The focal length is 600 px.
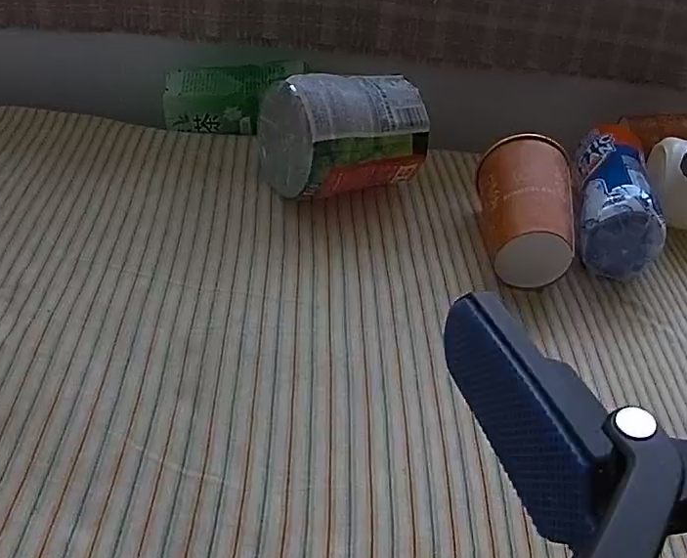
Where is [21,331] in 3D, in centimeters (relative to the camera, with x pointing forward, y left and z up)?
(28.3, 16.3, -3.4)

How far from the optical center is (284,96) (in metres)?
0.38

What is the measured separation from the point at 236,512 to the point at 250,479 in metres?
0.02

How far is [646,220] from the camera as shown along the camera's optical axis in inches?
14.56

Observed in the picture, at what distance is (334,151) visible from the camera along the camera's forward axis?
1.208ft

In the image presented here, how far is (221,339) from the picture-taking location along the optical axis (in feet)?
1.03

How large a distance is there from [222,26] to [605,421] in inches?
17.83

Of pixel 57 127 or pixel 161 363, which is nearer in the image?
pixel 161 363

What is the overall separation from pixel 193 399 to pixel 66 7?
350 mm

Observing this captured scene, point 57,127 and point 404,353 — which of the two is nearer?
point 404,353

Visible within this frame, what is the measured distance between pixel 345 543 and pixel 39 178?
313mm

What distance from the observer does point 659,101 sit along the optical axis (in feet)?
1.83

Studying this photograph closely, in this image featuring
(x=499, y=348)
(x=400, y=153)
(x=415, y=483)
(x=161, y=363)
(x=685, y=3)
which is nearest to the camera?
(x=499, y=348)

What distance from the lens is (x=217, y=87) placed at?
455 millimetres

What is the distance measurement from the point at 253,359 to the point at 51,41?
1.120 ft

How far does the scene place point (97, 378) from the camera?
277mm

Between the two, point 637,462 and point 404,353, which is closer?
point 637,462

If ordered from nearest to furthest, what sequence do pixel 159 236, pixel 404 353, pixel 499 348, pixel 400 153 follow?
pixel 499 348 → pixel 404 353 → pixel 159 236 → pixel 400 153

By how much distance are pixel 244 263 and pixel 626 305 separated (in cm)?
26.2

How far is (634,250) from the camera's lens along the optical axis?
38.3 centimetres

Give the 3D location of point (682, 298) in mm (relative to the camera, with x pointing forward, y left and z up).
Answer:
(404, -257, -31)

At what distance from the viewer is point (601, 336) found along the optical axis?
0.36m

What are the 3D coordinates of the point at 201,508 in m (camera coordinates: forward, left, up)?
(0.242, 0.054, -0.101)
